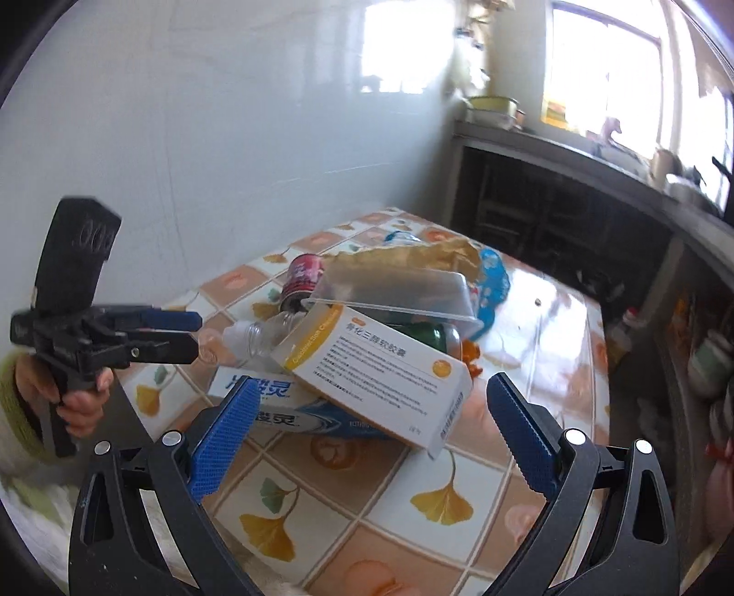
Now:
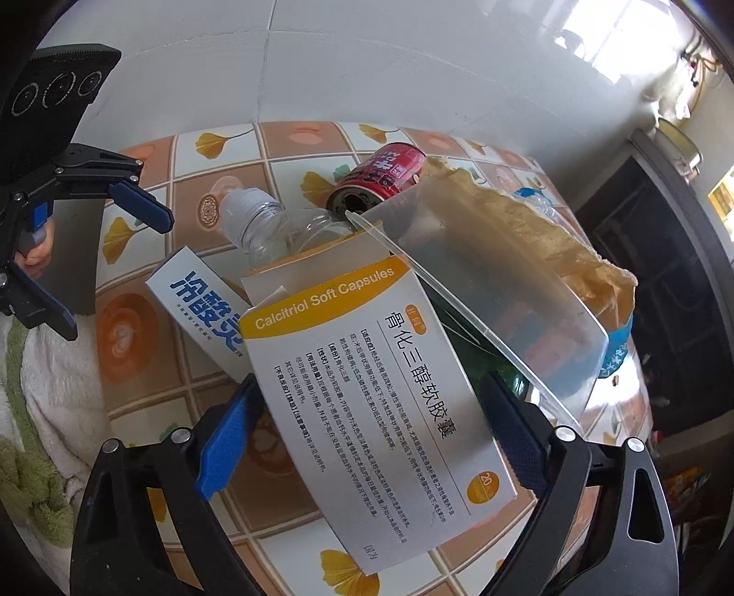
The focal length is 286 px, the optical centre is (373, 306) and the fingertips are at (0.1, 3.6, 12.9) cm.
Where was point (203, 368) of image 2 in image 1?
[266, 434]
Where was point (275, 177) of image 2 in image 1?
[235, 317]
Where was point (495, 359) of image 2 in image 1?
[404, 316]
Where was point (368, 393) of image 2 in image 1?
[358, 357]
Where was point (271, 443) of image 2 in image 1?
[333, 451]
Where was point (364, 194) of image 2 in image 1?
[299, 295]
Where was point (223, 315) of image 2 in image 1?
[267, 385]
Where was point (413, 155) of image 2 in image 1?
[311, 258]
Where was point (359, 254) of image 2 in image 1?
[318, 313]
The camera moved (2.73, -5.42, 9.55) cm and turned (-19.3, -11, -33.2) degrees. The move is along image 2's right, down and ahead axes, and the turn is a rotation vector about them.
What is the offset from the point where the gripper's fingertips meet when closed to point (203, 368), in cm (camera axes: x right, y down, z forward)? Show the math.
Same point in image 1: (266, 434)
Lens distortion: large, but it mostly cancels out here
With the camera's turn undone = (266, 434) rotated by (19.3, 11, 33.2) degrees = (306, 276)
Parallax in x = 306 − 203 = 103 px
Pixels from centre = 306 − 373 = -67 px
Depth = (focal length × move right − pixels from centre × move ahead) ÷ parallax = (286 × 2.73 − (-67) × 9.55) ÷ 103 = (780.78 − (-639.85)) ÷ 103 = 1420.63 ÷ 103 = 13.8 cm
Right of the camera ≈ -9.6 cm
Down from the camera ≈ 3.5 cm
Offset = (right, down, depth) − fingertips = (-9.6, 3.5, 13.8) − (0.1, 3.6, 12.9) = (-9.7, -0.1, 0.9) cm
Between the fingers? no
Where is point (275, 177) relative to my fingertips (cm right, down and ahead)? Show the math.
Same point in image 1: (235, 317)
Lens distortion: large, but it mostly cancels out here
With the camera's turn undone = (235, 317) rotated by (19.3, 11, 33.2) degrees = (331, 161)
Parallax in x = 331 − 275 = 56 px
Pixels from centre = 331 − 373 = -42 px
Depth = (focal length × move right − pixels from centre × move ahead) ÷ parallax = (286 × 2.73 − (-42) × 9.55) ÷ 56 = (780.78 − (-401.1)) ÷ 56 = 1181.88 ÷ 56 = 21.1 cm
Right of the camera ≈ -8.2 cm
Down from the camera ≈ -10.8 cm
Offset = (right, down, depth) − fingertips = (-8.2, -10.8, 21.1) − (0.1, 3.6, 12.9) = (-8.3, -14.4, 8.2) cm
Between the fingers? no
